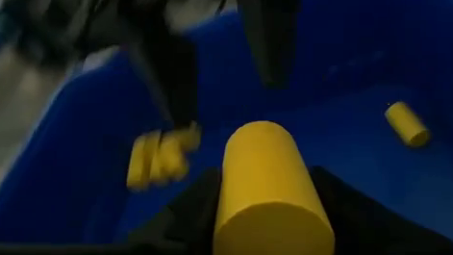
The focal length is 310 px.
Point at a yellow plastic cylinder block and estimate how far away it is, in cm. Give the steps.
Position in the image: (272, 248)
Endpoints: (218, 204), (326, 216)
Size in pixels = sqrt((326 - 218)^2 + (216 - 204)^2) = 109 px
True size: about 2.6 cm
Distance = focal length * true size / size in pixels = 310 * 2.6 / 109 = 7.4 cm
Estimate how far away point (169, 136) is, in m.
0.60
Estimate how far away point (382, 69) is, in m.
0.47
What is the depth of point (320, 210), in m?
0.07
